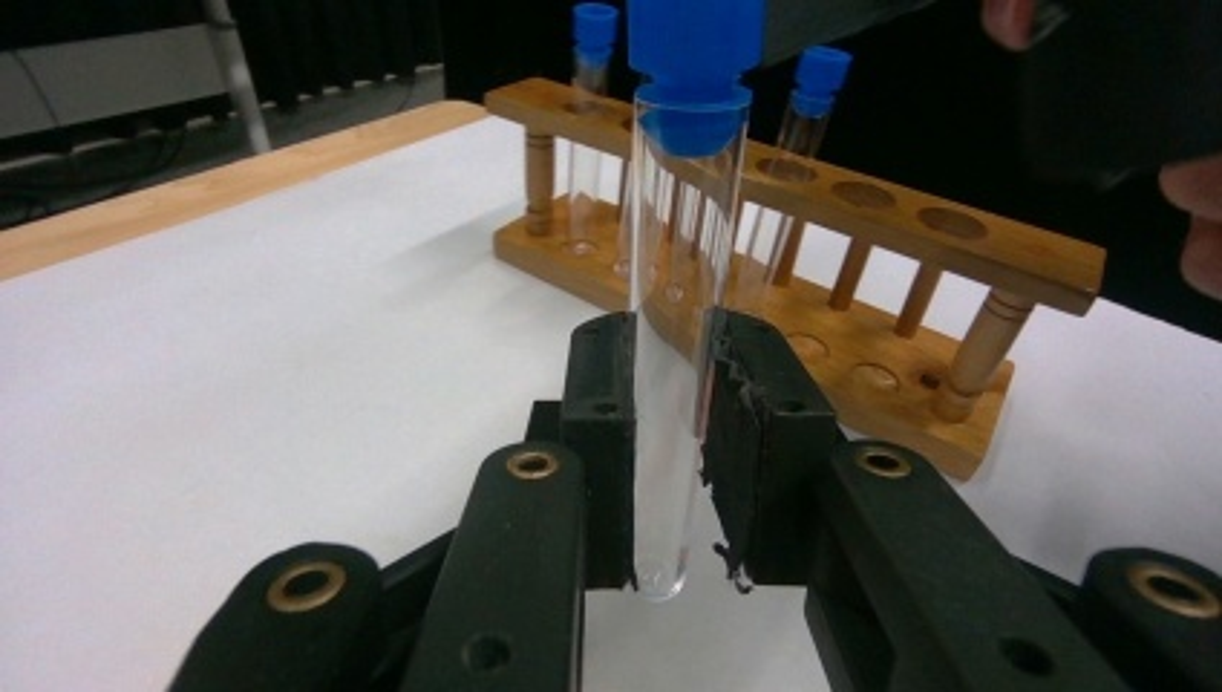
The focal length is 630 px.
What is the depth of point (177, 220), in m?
0.378
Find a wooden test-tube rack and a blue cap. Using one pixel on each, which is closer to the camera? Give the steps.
Wooden test-tube rack: at (915, 382), depth ≈ 25.3 cm
Blue cap: at (825, 64), depth ≈ 20.7 cm
Compare the depths: 20.7 < 25.3
Closer: blue cap
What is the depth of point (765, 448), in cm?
7.7
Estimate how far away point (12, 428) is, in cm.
22.4
